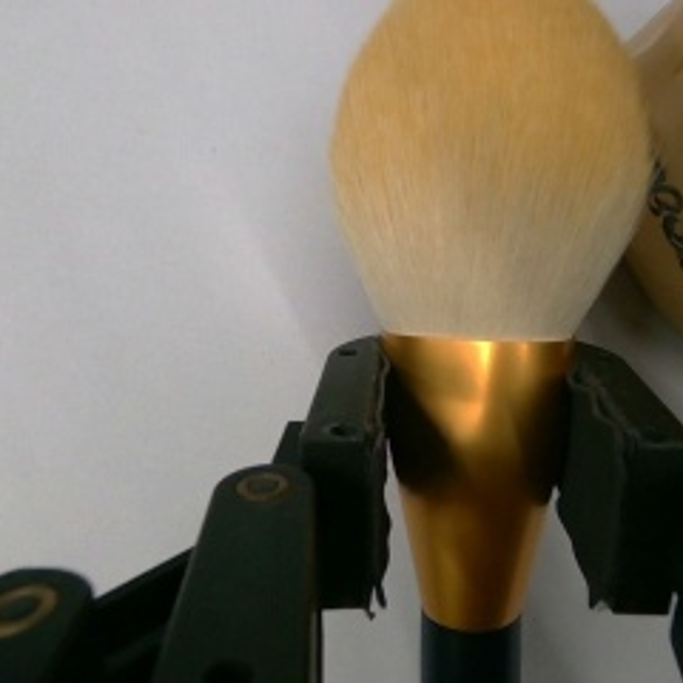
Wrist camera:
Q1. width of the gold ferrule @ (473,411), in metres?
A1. 0.021 m

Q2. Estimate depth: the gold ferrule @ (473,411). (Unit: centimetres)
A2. 8.1 cm

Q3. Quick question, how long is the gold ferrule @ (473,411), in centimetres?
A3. 4.0 cm

